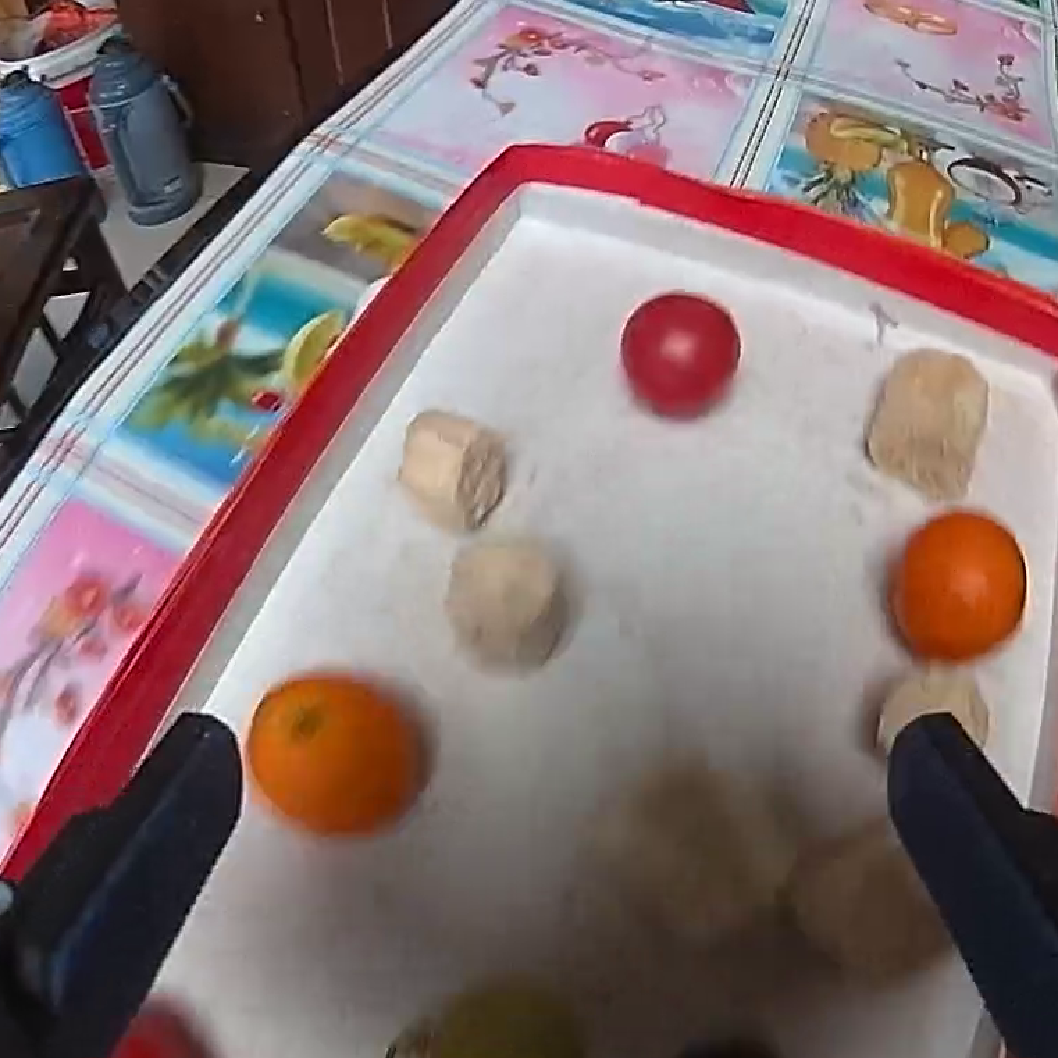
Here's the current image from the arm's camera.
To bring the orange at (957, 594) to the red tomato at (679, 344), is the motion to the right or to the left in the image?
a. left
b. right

a.

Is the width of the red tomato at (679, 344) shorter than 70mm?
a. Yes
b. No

a.

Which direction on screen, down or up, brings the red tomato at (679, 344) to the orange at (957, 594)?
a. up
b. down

b.

